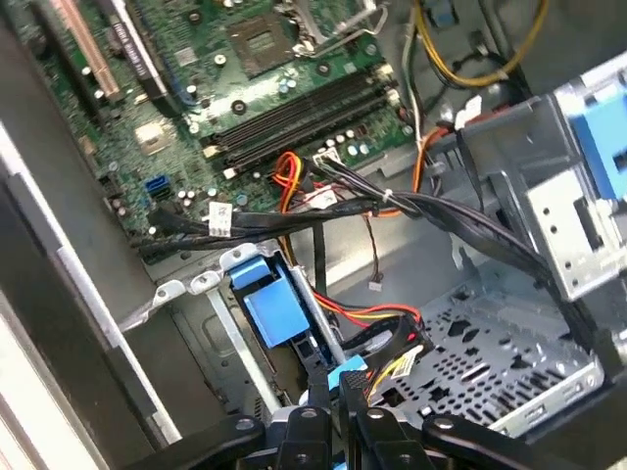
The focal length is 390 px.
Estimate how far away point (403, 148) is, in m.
0.33
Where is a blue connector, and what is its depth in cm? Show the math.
Location: (272, 305)
Endpoints: (249, 261), (291, 337)
Span in the image = sqrt((291 - 249)^2 + (337 - 261)^2) = 87 px
True span ≈ 4.0 cm
Distance from the camera = focal length * true span / span in the image = 390 * 4.0 / 87 = 17.9 cm
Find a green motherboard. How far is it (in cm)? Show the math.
Location: (188, 129)
Endpoints: (67, 118), (401, 118)
Span in the image = 401 - 67 = 334 px
True span ≈ 25.8 cm
Distance from the camera = focal length * true span / span in the image = 390 * 25.8 / 334 = 30.1 cm
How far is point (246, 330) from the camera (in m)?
0.18
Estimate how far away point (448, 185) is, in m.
0.30
